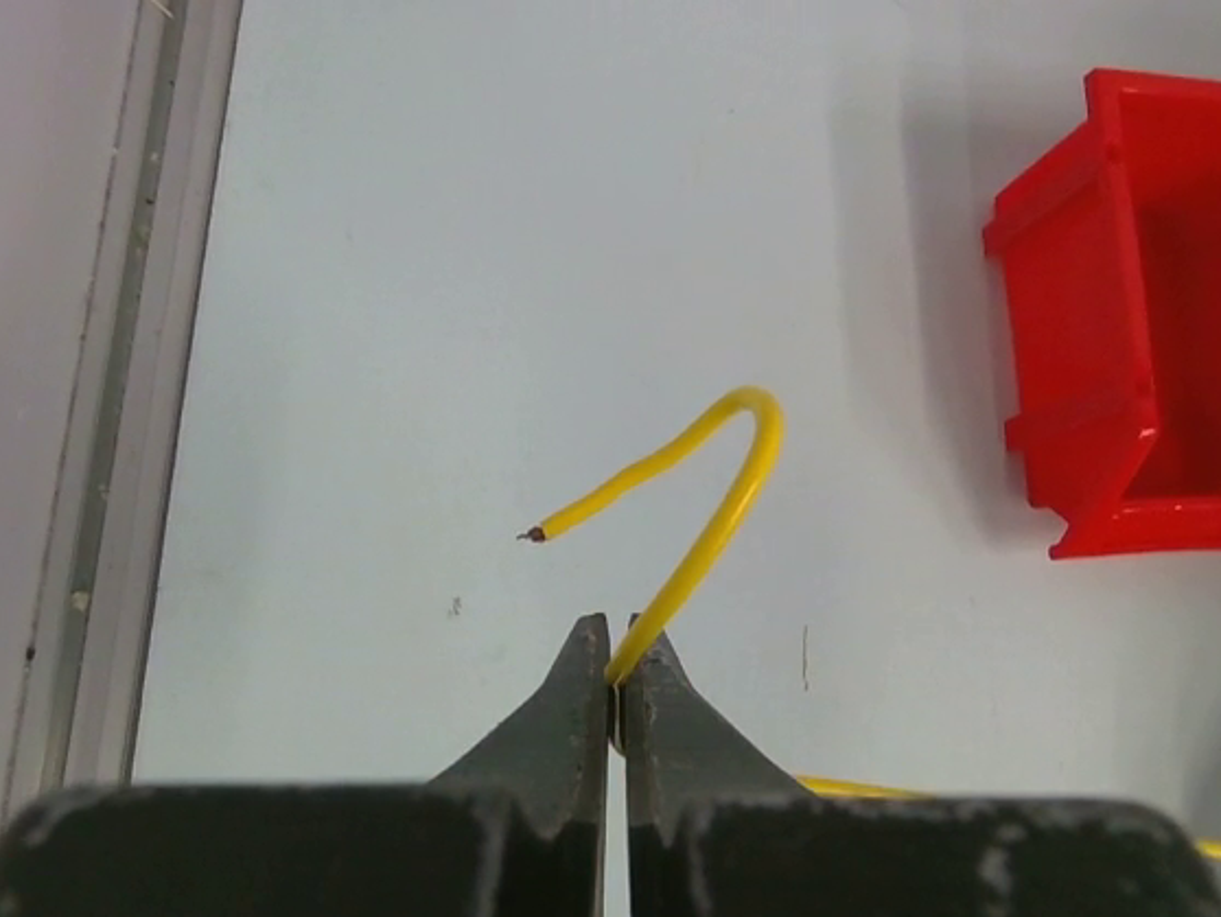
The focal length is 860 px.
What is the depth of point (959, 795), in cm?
34.8
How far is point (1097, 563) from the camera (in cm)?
37.4
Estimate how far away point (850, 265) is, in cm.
36.9
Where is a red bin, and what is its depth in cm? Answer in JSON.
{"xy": [1158, 241], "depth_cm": 39.7}
